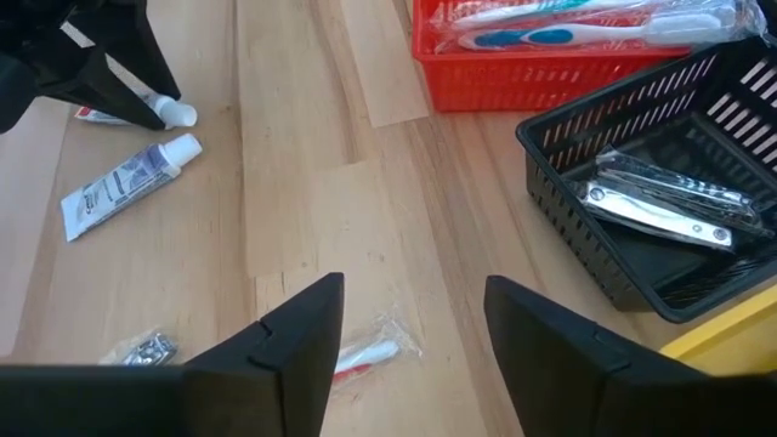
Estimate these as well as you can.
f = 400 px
- Along the gripper's pointing direction, would the white-capped tube seen at (x=95, y=202) lie beyond a 0.2 metres advance?
- No
- Left or right of the claw is the white cap seen at (x=182, y=149)? Answer in a sentence.
- From the hand's current position, the white cap seen at (x=182, y=149) is to the left.
- Need to align with the black bin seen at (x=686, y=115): what's my horizontal and vertical correction? Answer in a sentence.
- Relative to where the gripper currently aims, the black bin lies 0.183 metres to the right and 0.031 metres up.
